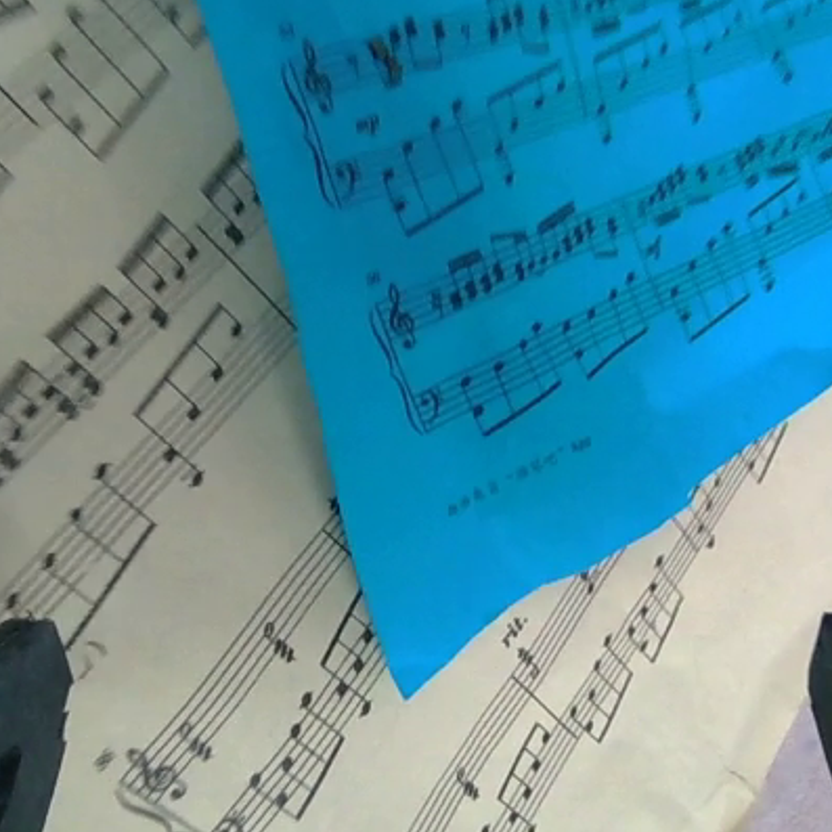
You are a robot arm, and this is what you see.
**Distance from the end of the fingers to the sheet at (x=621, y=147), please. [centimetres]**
10.3

